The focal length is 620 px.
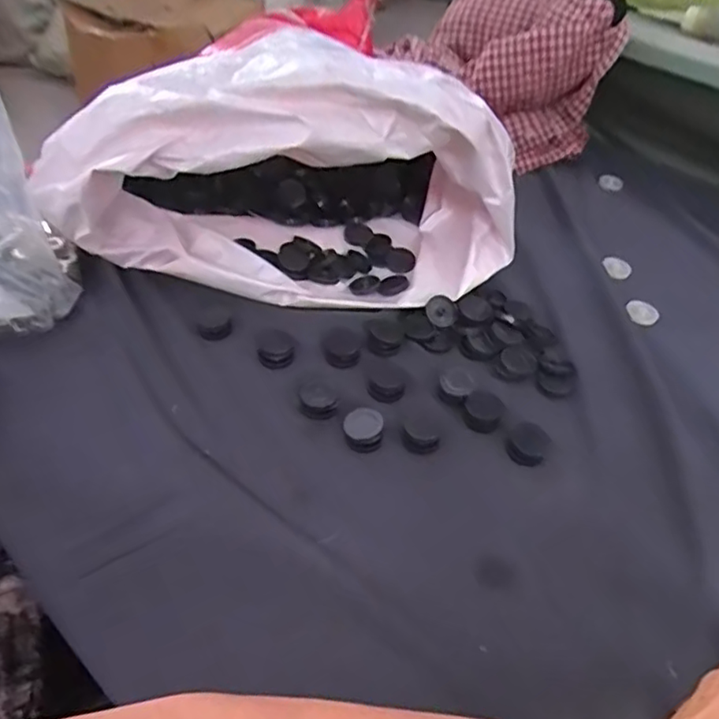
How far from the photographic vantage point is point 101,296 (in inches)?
22.43

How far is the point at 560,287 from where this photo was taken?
67.2cm

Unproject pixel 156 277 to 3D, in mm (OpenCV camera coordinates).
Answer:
(-192, -78, 585)

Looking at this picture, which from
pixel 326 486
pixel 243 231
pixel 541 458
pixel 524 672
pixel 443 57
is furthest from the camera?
pixel 443 57

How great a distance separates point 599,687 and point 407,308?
1.211ft

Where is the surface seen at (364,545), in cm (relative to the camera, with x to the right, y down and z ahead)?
(0.4, 13.3, 44.2)

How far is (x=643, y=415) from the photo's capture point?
22.22 inches

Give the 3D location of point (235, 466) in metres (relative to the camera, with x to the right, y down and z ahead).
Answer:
(-0.097, 0.083, 0.482)

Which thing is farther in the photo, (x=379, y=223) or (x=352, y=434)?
(x=379, y=223)

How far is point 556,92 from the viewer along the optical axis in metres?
0.829

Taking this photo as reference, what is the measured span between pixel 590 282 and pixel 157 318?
0.464 metres

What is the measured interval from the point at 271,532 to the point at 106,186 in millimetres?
328

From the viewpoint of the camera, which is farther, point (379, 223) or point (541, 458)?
point (379, 223)

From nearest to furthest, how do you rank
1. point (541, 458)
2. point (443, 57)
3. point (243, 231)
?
point (541, 458), point (243, 231), point (443, 57)

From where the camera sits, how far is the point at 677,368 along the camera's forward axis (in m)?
0.620

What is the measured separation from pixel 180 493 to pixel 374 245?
36.7 cm

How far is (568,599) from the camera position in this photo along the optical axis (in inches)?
17.40

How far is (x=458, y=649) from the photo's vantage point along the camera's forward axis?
15.81 inches

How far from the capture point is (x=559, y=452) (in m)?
0.520

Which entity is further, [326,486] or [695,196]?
[695,196]

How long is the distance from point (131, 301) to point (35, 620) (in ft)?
0.902

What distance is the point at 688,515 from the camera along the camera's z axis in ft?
1.620

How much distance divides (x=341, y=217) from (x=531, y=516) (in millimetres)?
403
